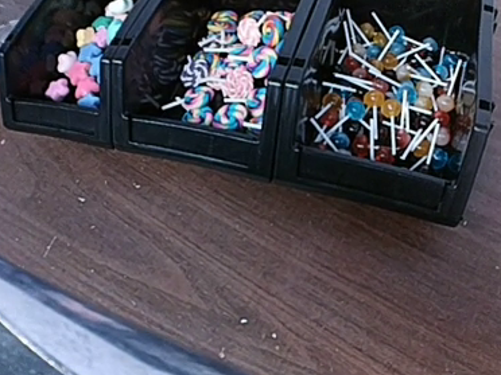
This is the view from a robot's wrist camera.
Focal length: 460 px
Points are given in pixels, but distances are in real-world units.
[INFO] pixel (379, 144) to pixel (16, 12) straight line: 15.0 in
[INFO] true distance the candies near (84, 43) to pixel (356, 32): 9.7 in
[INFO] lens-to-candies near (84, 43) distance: 15.7 in
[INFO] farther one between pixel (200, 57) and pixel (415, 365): pixel (200, 57)
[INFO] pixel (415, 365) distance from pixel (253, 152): 6.5 in
